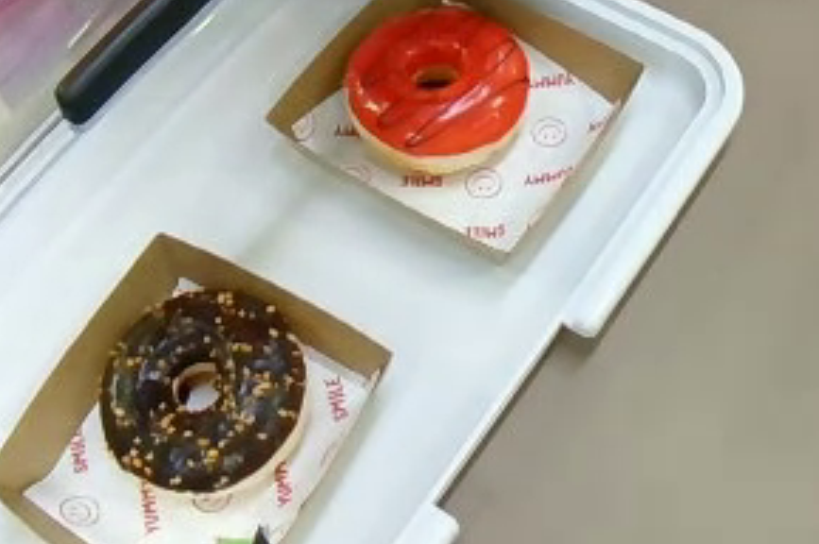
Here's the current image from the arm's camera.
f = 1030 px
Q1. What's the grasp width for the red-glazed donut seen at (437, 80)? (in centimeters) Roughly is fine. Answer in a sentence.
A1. For the red-glazed donut seen at (437, 80), the width is 9 centimetres.

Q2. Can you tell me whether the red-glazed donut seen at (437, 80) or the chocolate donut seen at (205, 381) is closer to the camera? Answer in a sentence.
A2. In this photo, of the red-glazed donut seen at (437, 80) and the chocolate donut seen at (205, 381), the one closer to the camera is the chocolate donut.

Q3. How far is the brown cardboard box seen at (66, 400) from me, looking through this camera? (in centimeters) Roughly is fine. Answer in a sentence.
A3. The distance from the camera to the brown cardboard box seen at (66, 400) comes out to 42 centimetres.

